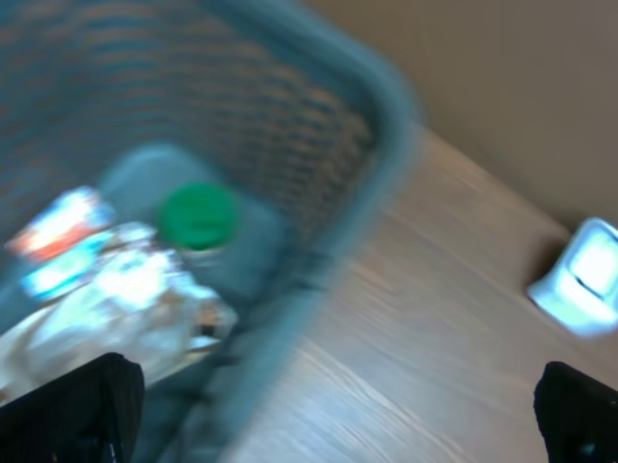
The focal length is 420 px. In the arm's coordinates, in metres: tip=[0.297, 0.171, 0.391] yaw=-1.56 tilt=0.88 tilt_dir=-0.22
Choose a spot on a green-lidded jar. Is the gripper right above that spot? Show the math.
Green-lidded jar: at (200, 210)
Where the gripper would land: (262, 394)
Gap right in the picture ~ -0.054 m
Gap up in the picture ~ 0.169 m
Picture right, in the arm's axes = (cos(yaw), sin(yaw)) = (cos(-1.56), sin(-1.56)) = (0.011, -1.000)
Picture up, in the arm's axes = (-sin(yaw), cos(yaw)) = (1.000, 0.011)
Move = gap right * picture right + gap up * picture up = -0.054 * (0.011, -1.000) + 0.169 * (1.000, 0.011) = (0.168, 0.056) m
Target = tip + move = (0.297, 0.171) + (0.168, 0.056) = (0.465, 0.227) m
Distance to move = sqrt(0.168**2 + 0.056**2) = 0.177 m
Lined up (within 0.02 m)? 0.177 >= 0.02, so no
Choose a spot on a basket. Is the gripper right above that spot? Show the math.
Basket: at (134, 98)
Where the gripper would land: (262, 394)
Gap right in the picture ~ -0.134 m
Gap up in the picture ~ 0.283 m
Picture right, in the arm's axes = (cos(yaw), sin(yaw)) = (cos(-1.56), sin(-1.56)) = (0.011, -1.000)
Picture up, in the arm's axes = (-sin(yaw), cos(yaw)) = (1.000, 0.011)
Move = gap right * picture right + gap up * picture up = -0.134 * (0.011, -1.000) + 0.283 * (1.000, 0.011) = (0.282, 0.137) m
Target = tip + move = (0.297, 0.171) + (0.282, 0.137) = (0.579, 0.308) m
Distance to move = sqrt(0.282**2 + 0.137**2) = 0.314 m
Lined up (within 0.02 m)? 0.314 >= 0.02, so no
